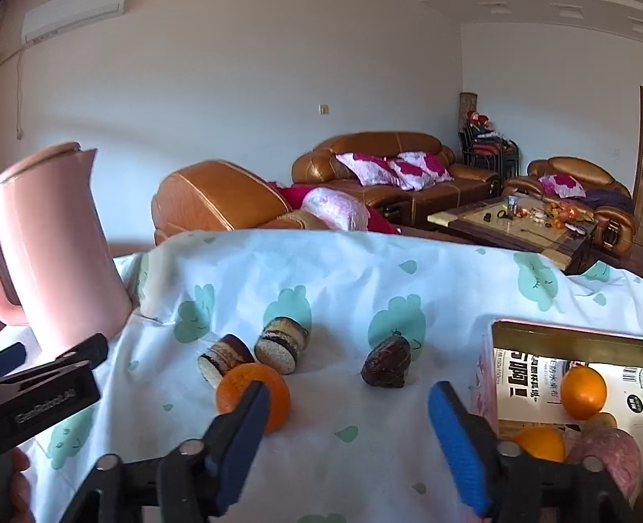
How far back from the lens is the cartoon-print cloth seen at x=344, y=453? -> 0.15 meters
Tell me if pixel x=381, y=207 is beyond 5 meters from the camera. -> No
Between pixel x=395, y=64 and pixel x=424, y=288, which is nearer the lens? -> Pixel x=424, y=288
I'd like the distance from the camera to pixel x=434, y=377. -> 0.20 meters
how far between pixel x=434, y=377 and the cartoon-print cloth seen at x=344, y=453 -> 0.09 meters
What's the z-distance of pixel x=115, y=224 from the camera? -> 1.87 meters
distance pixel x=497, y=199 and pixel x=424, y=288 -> 2.13 meters
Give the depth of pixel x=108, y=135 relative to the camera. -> 1.64 meters
